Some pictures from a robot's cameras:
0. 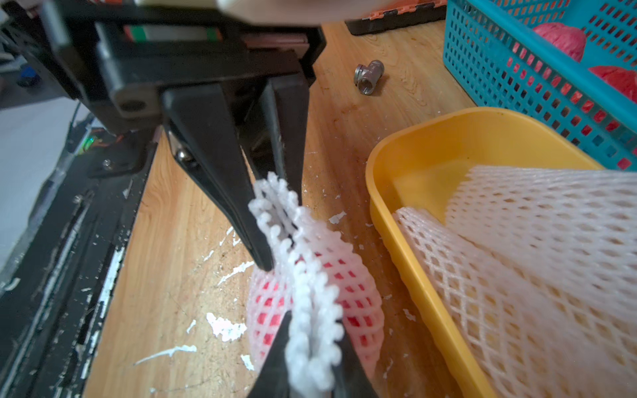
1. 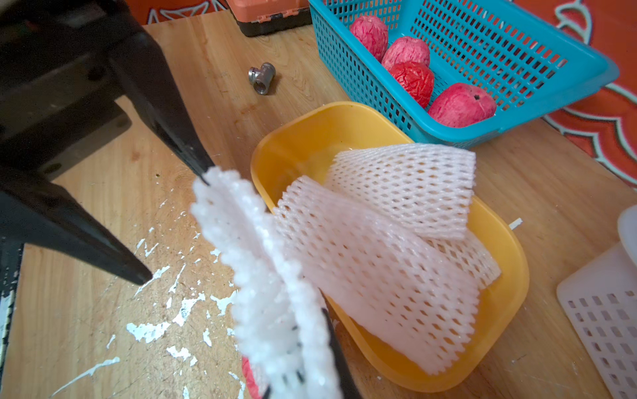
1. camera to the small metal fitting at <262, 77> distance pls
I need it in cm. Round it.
33 cm
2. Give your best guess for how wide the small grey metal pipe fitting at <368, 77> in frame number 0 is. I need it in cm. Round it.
4 cm
